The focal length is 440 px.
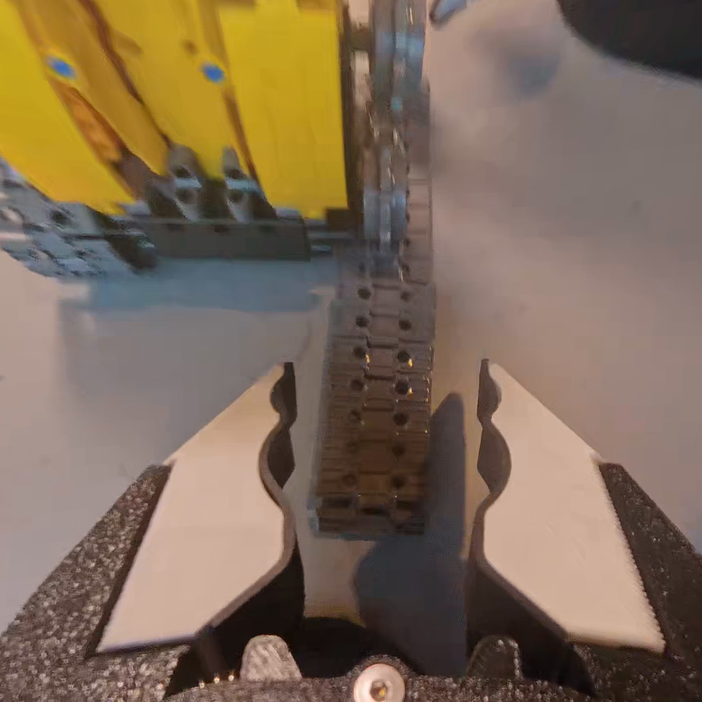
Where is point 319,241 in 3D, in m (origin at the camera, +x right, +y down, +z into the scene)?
(-0.010, -0.039, 0.176)

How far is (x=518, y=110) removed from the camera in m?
0.219

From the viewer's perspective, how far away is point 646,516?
0.072 meters

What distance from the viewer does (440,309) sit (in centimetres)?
18.6

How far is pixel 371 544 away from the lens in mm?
154

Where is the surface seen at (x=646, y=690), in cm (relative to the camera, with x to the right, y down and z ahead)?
(3.7, 4.3, 4.7)

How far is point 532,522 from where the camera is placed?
7.3 cm

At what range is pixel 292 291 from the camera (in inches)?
7.54

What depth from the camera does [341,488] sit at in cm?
14.3

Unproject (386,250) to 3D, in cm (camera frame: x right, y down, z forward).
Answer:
(1.4, -3.4, 16.4)

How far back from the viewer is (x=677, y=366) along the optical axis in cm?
17.1

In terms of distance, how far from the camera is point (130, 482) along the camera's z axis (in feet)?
0.548
